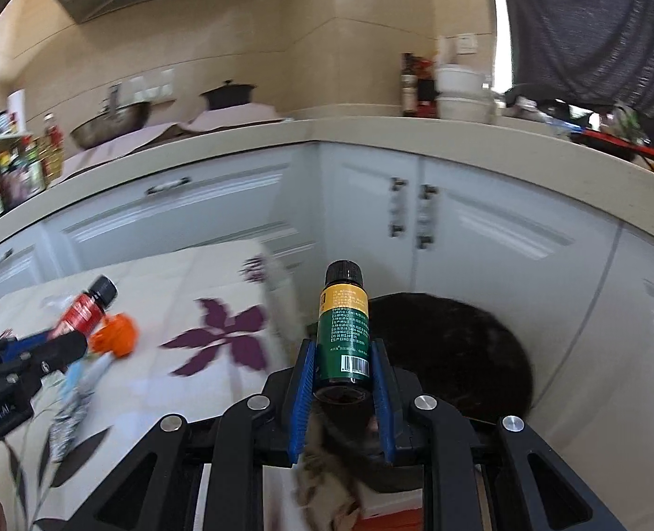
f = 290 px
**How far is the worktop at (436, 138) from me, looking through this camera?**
38.2 cm.

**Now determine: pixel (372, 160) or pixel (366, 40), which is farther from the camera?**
Pixel (366, 40).

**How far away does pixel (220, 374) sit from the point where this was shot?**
21.5 cm.

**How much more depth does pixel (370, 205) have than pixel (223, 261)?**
23.9 cm.

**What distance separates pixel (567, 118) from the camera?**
52.5 cm.

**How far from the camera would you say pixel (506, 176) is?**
31.8 cm.

